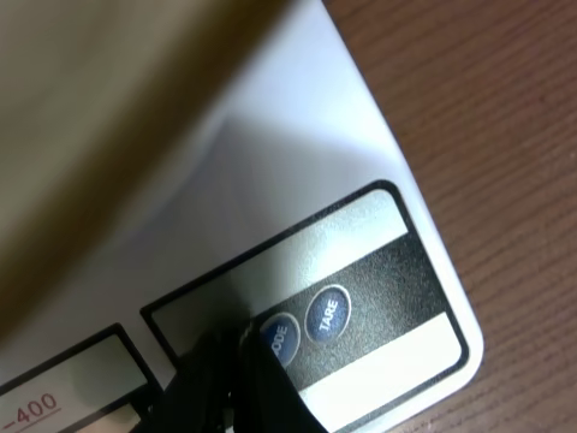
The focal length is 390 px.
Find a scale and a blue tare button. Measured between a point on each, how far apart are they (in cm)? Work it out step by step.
Scale: at (291, 242), depth ≈ 9.3 cm
Blue tare button: at (328, 313), depth ≈ 9.6 cm
Offset in the image plane ≈ 2.0 cm
Depth offset = 9.6 − 9.3 = 0.3 cm
Distance = √(offset in the image plane² + depth offset²) = √(2.0² + 0.3²) = 2.0 cm
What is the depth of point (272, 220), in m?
0.09
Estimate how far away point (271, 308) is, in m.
0.09
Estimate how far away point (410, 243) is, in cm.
9.5
